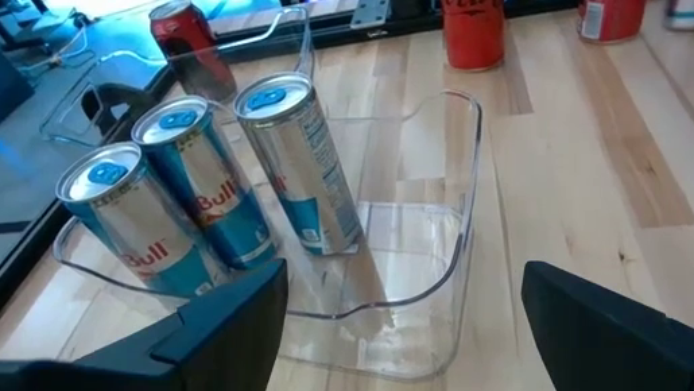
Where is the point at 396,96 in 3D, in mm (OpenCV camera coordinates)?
(58, -114, 504)

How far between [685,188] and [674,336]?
325 mm

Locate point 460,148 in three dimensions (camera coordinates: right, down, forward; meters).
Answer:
(0.108, -0.044, 0.411)

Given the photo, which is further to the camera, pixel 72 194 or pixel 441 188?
pixel 441 188

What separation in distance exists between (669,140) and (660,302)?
0.163 metres

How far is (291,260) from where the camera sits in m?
0.365

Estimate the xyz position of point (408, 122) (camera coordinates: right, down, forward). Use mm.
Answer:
(66, -78, 462)

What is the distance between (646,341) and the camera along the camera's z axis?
63 millimetres

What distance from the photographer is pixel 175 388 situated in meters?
0.057

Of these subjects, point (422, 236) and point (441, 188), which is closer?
point (422, 236)

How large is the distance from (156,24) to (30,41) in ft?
13.410

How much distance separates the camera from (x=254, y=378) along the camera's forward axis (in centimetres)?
8.3

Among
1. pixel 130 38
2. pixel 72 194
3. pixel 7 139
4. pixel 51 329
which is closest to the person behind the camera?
pixel 72 194

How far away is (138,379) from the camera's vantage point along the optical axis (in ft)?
0.161

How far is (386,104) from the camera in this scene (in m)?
0.498

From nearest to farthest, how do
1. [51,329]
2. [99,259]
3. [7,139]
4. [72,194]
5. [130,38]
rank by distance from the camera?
[72,194]
[51,329]
[99,259]
[7,139]
[130,38]

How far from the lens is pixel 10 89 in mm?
3103

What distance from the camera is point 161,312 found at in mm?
356

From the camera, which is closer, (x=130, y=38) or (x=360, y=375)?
(x=360, y=375)

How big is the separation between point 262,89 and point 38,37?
438.6cm

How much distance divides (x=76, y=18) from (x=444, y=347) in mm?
4607

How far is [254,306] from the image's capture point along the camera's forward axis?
8.1 centimetres

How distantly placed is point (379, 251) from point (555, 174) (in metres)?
0.162
